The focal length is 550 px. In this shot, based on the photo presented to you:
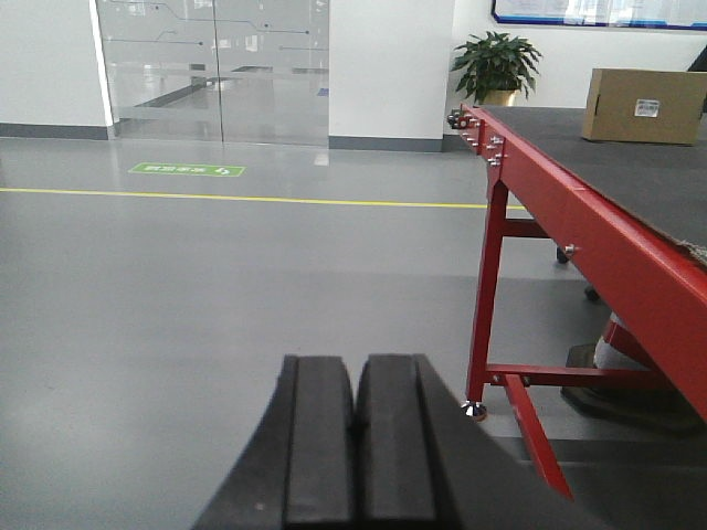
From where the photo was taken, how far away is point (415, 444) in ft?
0.309

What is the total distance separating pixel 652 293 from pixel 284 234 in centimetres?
220.0

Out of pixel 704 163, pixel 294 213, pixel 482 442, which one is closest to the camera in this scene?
pixel 482 442

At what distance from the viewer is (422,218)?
9.781ft

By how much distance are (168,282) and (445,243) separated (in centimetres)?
128.1

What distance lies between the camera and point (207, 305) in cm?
200.8

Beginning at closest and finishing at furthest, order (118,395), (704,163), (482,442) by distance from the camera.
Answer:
1. (482,442)
2. (704,163)
3. (118,395)

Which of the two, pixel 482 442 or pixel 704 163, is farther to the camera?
pixel 704 163

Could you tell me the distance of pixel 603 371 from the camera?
1.451m

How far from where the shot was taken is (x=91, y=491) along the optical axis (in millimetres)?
1233

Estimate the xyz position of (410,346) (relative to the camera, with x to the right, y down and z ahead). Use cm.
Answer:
(19.1, 32.9, 180.9)

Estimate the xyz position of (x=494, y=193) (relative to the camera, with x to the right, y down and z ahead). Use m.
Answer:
(0.349, -0.131, 1.348)

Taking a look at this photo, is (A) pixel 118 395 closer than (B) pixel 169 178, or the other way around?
(A) pixel 118 395

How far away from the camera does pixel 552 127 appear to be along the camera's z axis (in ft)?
4.708

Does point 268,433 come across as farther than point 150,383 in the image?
No

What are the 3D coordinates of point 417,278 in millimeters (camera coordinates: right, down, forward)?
(268, 133, 2275)

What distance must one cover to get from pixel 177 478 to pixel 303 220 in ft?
5.748

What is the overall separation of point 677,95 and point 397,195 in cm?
214.7

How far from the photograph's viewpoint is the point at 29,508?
46.71 inches

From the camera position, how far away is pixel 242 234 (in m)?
2.655

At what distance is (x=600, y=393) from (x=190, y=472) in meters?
1.113

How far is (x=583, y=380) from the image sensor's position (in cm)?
145.1

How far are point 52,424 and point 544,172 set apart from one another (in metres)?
1.339
